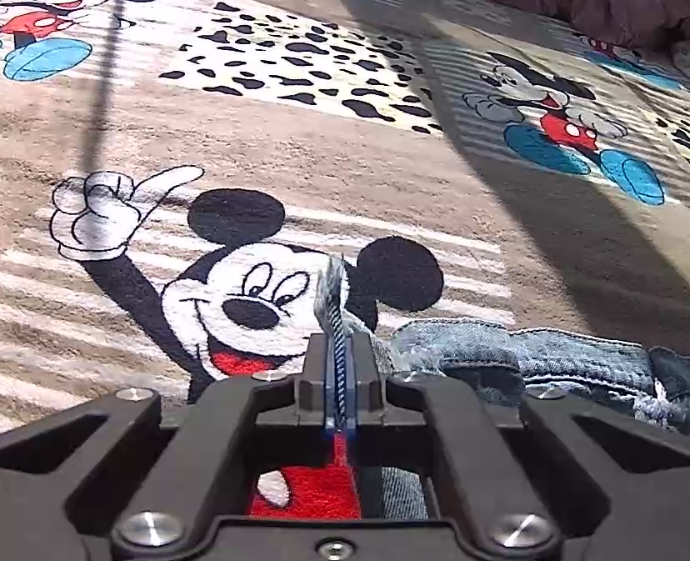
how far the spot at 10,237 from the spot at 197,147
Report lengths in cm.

approx. 16.8 cm

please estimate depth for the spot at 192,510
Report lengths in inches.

approx. 2.7 in

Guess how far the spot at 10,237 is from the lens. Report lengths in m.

approx. 0.326 m

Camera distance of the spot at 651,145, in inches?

approx. 26.8 in

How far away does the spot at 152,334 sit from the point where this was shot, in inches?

approx. 11.8 in

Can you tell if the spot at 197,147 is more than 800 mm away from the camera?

no

